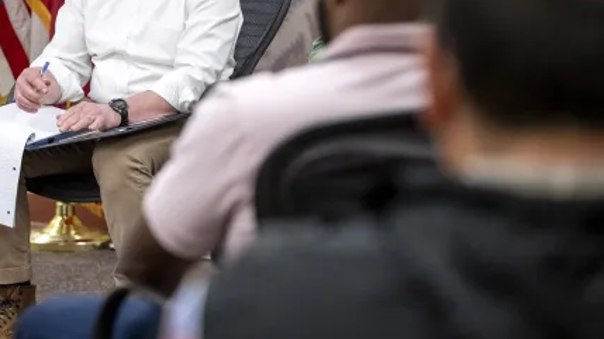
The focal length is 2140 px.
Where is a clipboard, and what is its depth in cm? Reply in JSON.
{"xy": [104, 134], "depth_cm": 489.0}
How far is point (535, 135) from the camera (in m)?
2.713
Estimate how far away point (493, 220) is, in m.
2.694
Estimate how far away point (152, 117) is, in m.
5.050
